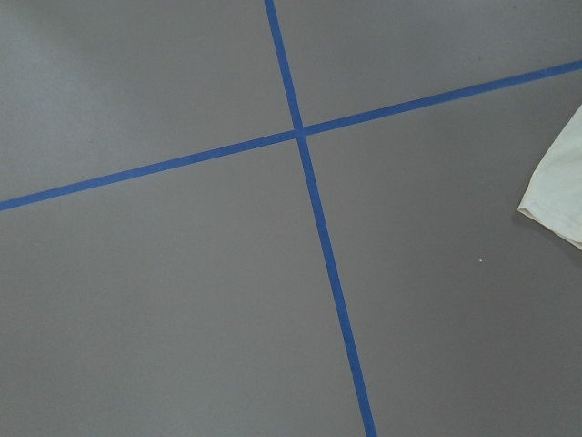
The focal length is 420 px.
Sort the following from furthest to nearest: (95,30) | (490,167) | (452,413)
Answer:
(95,30), (490,167), (452,413)

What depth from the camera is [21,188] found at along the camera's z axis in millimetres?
467

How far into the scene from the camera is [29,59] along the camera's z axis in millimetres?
487

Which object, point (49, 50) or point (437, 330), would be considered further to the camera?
point (49, 50)

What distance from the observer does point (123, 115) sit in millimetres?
470

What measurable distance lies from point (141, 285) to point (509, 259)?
0.378 meters

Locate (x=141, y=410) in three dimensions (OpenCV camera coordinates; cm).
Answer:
(-15.2, 19.2, 42.8)

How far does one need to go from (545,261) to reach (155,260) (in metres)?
0.397

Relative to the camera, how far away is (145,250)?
1.474 ft

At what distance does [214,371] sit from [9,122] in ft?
1.187

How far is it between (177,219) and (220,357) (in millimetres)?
150

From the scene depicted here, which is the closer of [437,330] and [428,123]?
[437,330]

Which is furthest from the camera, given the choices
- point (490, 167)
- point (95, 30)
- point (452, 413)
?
point (95, 30)

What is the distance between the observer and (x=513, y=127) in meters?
0.440

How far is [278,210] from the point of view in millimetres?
445

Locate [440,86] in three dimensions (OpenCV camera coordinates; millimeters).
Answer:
(159, -144, 451)

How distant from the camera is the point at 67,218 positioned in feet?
1.506

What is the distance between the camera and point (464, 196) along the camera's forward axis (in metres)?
0.434

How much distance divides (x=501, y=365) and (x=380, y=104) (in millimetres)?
290

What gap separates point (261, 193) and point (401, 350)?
0.213 m

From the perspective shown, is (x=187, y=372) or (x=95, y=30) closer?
(x=187, y=372)

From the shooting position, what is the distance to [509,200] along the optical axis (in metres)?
0.430

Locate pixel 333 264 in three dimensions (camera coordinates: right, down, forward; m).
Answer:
(0.043, 0.045, 0.435)
